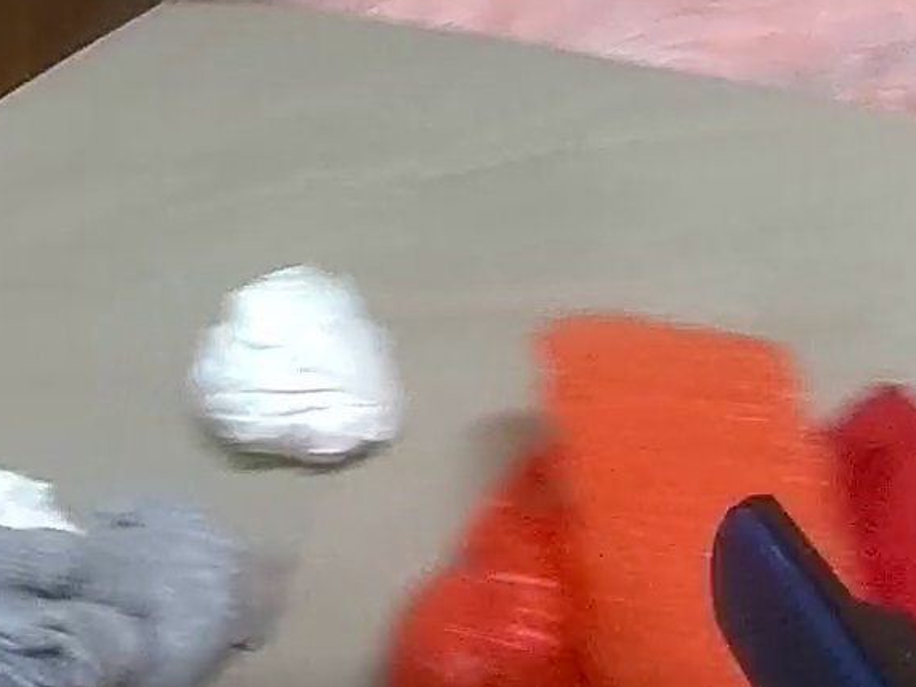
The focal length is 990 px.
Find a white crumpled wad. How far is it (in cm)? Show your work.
Position in the image: (302, 365)
Endpoints: (194, 406), (387, 341)
Size in pixels = sqrt((387 - 194)^2 + (406 - 341)^2) = 204 px
True size: about 5.6 cm
Distance from the camera = focal length * true size / size in pixels = 990 * 5.6 / 204 = 27.2 cm
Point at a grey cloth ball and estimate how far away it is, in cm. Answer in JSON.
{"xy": [109, 618], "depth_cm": 18.6}
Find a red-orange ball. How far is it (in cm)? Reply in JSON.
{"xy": [486, 674], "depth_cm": 17.3}
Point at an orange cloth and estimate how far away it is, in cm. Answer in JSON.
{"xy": [687, 514], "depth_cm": 17.0}
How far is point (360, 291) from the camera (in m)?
0.325
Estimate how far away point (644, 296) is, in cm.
30.1
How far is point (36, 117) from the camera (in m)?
0.471
